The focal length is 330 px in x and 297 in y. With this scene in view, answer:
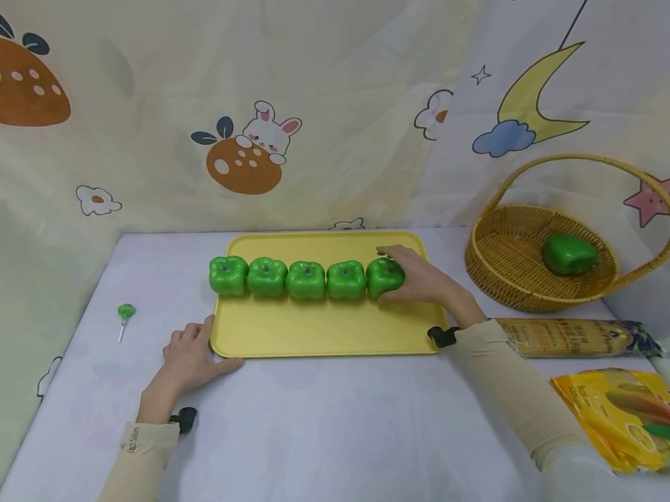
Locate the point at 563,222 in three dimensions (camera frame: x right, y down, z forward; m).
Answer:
(0.474, -0.066, 0.713)

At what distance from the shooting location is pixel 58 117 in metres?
0.46

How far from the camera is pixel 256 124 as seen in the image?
49.0cm

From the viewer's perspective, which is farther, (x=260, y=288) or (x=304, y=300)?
(x=304, y=300)

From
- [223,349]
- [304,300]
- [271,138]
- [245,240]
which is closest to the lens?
[271,138]

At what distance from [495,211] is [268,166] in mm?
492

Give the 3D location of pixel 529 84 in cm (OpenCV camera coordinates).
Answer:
(29.0, -27.8, 50.8)

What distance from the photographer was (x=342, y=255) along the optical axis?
2.202 feet

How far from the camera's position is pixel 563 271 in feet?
2.21

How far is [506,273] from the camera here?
0.70m

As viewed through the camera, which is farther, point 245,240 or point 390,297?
point 245,240

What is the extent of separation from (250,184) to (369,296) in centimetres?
32.6

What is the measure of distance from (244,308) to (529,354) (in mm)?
503

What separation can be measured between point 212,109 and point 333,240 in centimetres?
38.0

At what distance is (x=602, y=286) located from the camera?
24.19 inches

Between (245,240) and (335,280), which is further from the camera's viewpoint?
(245,240)

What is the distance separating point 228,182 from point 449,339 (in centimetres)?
49.5

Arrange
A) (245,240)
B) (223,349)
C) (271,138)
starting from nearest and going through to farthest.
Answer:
1. (271,138)
2. (223,349)
3. (245,240)

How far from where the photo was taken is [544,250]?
2.414ft

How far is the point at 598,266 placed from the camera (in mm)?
665

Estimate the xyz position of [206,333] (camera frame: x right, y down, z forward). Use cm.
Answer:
(-22.1, 15.7, 54.4)

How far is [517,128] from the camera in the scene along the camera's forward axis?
22.45 inches

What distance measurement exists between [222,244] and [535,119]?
65.6cm
